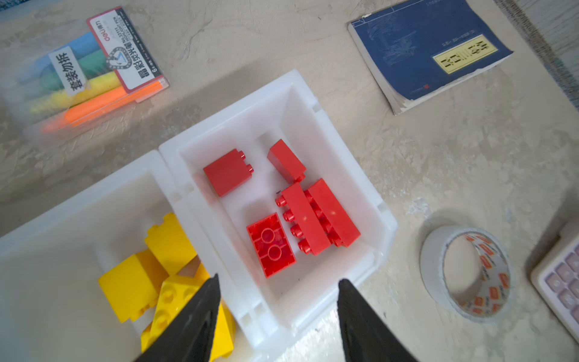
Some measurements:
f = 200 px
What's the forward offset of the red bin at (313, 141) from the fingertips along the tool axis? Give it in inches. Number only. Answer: 4.6
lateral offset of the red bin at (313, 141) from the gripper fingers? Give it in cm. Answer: right by 3.2
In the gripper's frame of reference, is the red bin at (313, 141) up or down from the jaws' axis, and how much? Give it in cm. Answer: up by 3.1
